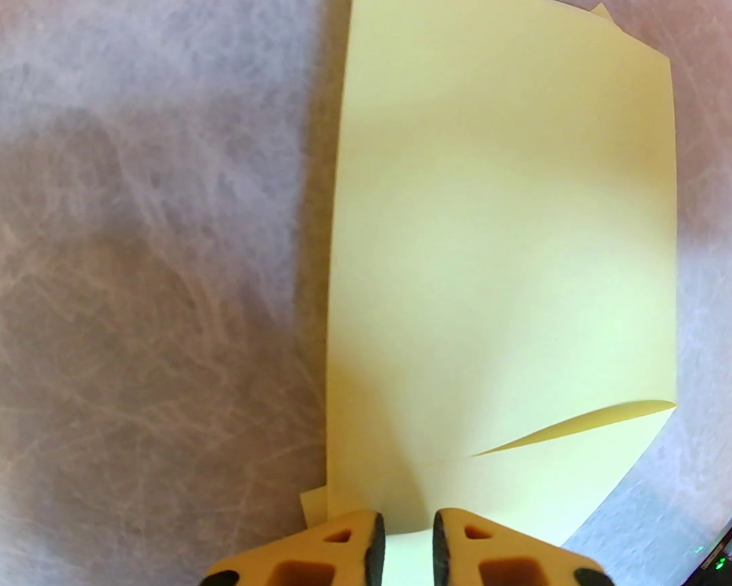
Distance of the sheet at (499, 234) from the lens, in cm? 8.9 cm
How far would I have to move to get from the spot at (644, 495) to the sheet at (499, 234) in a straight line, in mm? 149 mm
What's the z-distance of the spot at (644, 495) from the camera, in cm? 15.2 cm
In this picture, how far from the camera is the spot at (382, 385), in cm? 8.5 cm
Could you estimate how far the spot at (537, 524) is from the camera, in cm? 11.9 cm
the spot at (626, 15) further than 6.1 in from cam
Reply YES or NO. NO
